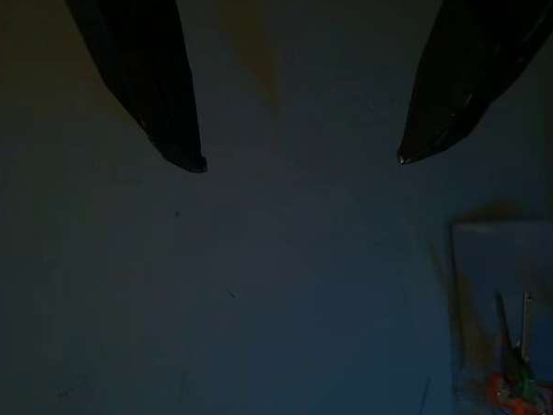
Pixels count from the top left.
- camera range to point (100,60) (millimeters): 70
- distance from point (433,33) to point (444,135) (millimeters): 25
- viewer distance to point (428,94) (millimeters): 96
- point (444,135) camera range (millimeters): 90
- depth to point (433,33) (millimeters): 92
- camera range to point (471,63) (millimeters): 77
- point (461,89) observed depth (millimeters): 80
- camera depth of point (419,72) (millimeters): 100
